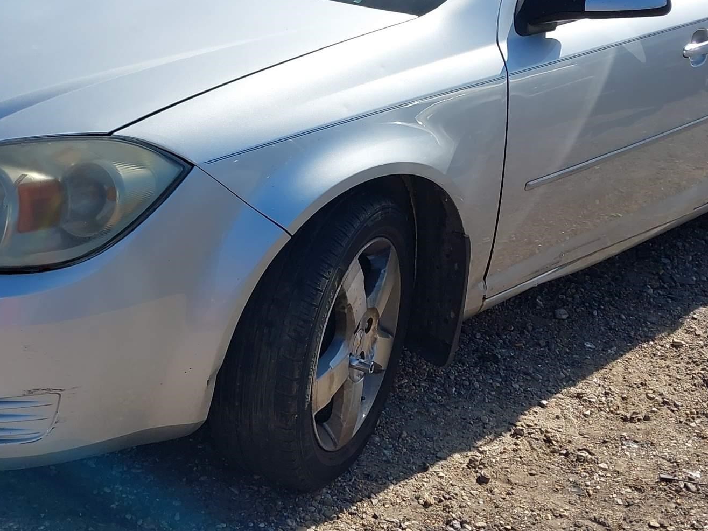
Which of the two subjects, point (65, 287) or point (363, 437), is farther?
point (363, 437)

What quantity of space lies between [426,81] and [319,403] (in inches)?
31.9

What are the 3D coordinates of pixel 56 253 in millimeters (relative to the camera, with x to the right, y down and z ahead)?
(-578, -22, 2274)

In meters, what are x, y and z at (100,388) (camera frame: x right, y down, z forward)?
(-0.51, 0.25, 2.37)

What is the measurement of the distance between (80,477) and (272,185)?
0.93m

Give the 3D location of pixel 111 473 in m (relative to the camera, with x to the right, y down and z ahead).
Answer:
(-0.60, 0.51, 2.91)

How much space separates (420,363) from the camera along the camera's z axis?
3.73m

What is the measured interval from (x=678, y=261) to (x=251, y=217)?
286 centimetres

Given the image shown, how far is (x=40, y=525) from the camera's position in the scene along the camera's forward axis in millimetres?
2683

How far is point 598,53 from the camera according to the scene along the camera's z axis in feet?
11.0

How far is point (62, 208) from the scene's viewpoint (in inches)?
90.2

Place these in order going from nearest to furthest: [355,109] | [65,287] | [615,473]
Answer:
1. [65,287]
2. [355,109]
3. [615,473]

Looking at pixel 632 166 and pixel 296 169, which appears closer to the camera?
pixel 296 169

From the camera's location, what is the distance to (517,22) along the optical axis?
3139 millimetres

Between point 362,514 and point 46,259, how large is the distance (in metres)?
1.10

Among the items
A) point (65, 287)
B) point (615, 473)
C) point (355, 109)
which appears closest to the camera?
point (65, 287)

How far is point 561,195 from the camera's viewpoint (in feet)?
11.1

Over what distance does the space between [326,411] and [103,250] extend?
85cm

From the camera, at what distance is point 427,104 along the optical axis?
284cm

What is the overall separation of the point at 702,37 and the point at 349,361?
1.75m

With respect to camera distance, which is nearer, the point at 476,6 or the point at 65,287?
the point at 65,287

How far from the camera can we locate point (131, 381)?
2.41 meters

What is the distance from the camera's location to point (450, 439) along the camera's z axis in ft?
11.0
